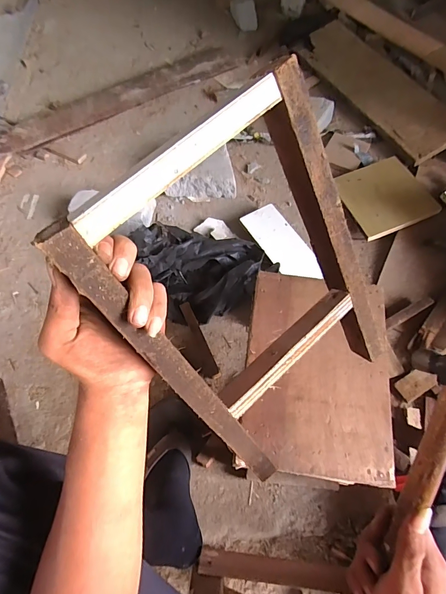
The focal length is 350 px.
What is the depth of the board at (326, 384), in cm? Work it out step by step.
Edge pixels: (317, 279), (317, 478)
Actual size ≈ 31.8 cm
Size in the image = 478 - 279 = 199 px
Depth = focal length · actual size / size in the image = 350 · 31.8 / 199 = 55.9 cm
